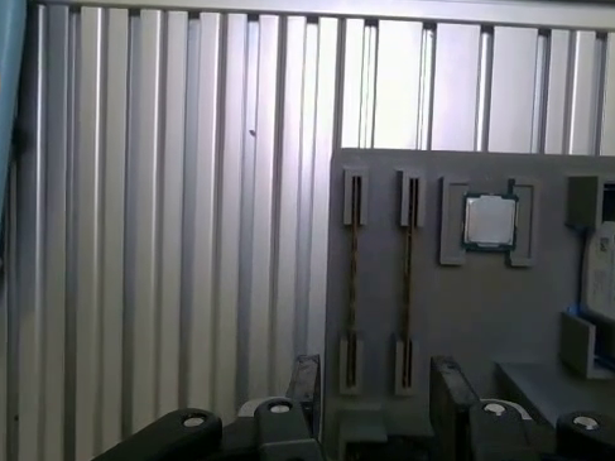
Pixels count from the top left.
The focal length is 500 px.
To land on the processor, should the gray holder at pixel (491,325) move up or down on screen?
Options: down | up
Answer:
up
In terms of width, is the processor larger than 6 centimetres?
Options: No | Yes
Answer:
No
